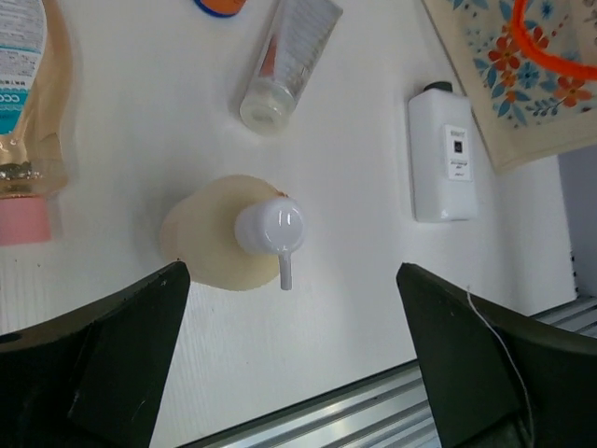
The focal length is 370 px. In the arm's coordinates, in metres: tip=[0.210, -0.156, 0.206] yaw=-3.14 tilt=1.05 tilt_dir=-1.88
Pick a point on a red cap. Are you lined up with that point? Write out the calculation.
Red cap: at (23, 215)
Going straight down, the gripper lands at: (232, 271)
Gap right in the picture ≈ -0.119 m
Gap up in the picture ≈ 0.034 m
Picture right, in the arm's axes = (cos(yaw), sin(yaw)) = (cos(-3.14), sin(-3.14)) = (-1.000, -0.002)
Picture up, in the arm's axes = (-sin(yaw), cos(yaw)) = (0.002, -1.000)
Move = gap right * picture right + gap up * picture up = -0.119 * (-1.000, -0.002) + 0.034 * (0.002, -1.000) = (0.119, -0.034) m
Goal = tip + move = (0.210, -0.156) + (0.119, -0.034) = (0.329, -0.190) m
Length of the move = sqrt(0.119^2 + (-0.034)^2) = 0.124 m
Lined up (within 0.02 m)? 0.124 >= 0.02, so no
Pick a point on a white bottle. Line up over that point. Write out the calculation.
White bottle: at (440, 117)
Going straight down, the gripper lands at: (232, 271)
Gap right in the picture ≈ 0.281 m
Gap up in the picture ≈ 0.187 m
Picture right, in the arm's axes = (cos(yaw), sin(yaw)) = (cos(-3.14), sin(-3.14)) = (-1.000, -0.002)
Picture up, in the arm's axes = (-sin(yaw), cos(yaw)) = (0.002, -1.000)
Move = gap right * picture right + gap up * picture up = 0.281 * (-1.000, -0.002) + 0.187 * (0.002, -1.000) = (-0.281, -0.188) m
Goal = tip + move = (0.210, -0.156) + (-0.281, -0.188) = (-0.071, -0.344) m
Length of the move = sqrt((-0.281)^2 + (-0.188)^2) = 0.338 m
Lined up already (within 0.02 m)? 0.338 >= 0.02, so no
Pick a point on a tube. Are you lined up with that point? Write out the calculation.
Tube: at (303, 23)
Going straight down, the gripper lands at: (232, 271)
Gap right in the picture ≈ 0.100 m
Gap up in the picture ≈ 0.258 m
Picture right, in the arm's axes = (cos(yaw), sin(yaw)) = (cos(-3.14), sin(-3.14)) = (-1.000, -0.002)
Picture up, in the arm's axes = (-sin(yaw), cos(yaw)) = (0.002, -1.000)
Move = gap right * picture right + gap up * picture up = 0.100 * (-1.000, -0.002) + 0.258 * (0.002, -1.000) = (-0.099, -0.258) m
Goal = tip + move = (0.210, -0.156) + (-0.099, -0.258) = (0.111, -0.414) m
Length of the move = sqrt((-0.099)^2 + (-0.258)^2) = 0.276 m
Lined up (within 0.02 m)? 0.276 >= 0.02, so no
